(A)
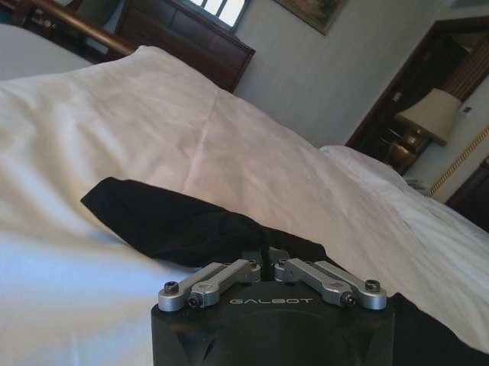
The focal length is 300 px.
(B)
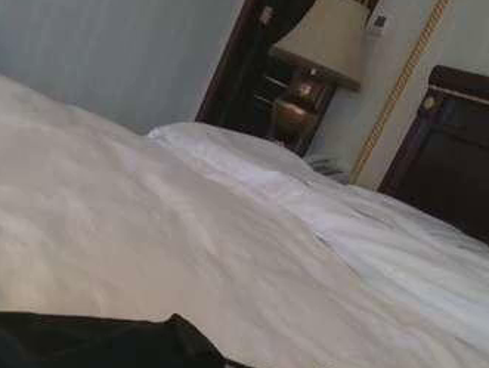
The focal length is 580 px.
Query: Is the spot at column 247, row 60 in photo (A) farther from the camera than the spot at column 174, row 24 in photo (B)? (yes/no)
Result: No.
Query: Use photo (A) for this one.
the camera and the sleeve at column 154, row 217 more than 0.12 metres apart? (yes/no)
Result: Yes.
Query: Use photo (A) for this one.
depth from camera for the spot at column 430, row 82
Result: 3.21 metres.
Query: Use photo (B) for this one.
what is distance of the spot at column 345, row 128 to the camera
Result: 2.74 metres.
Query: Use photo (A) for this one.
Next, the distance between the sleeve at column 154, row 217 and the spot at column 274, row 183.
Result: 0.40 metres.
